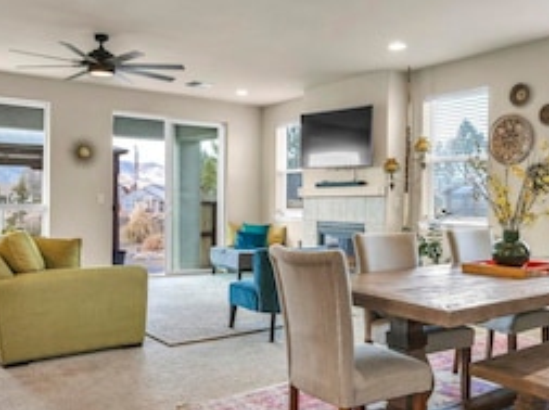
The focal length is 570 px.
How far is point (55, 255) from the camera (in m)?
4.152
